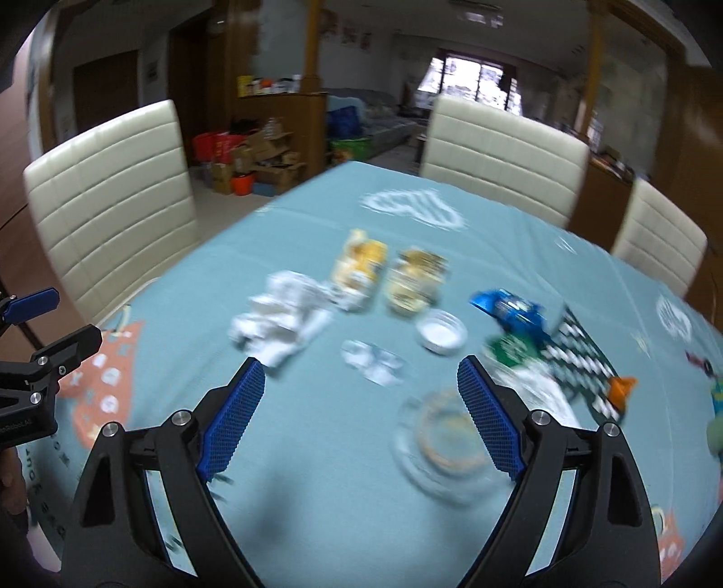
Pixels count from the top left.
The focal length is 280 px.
From the camera's viewpoint, the closer of the spot at column 570, row 151 and the spot at column 443, row 433 is the spot at column 443, row 433.
Measured from the camera, the farther of the spot at column 558, row 194 and the spot at column 396, row 491 is the spot at column 558, row 194.
The spot at column 287, row 204 and the spot at column 395, row 436 differ in depth, and the closer of them is the spot at column 395, row 436.
In camera coordinates, the spot at column 504, row 252 has a depth of 14.1 in.
The estimated distance from the spot at column 443, row 433 to the spot at column 395, row 436 is 1.4 in.
Measured in 3D, the distance from the spot at column 396, row 491 to the spot at column 558, row 194 is 26.8 in.
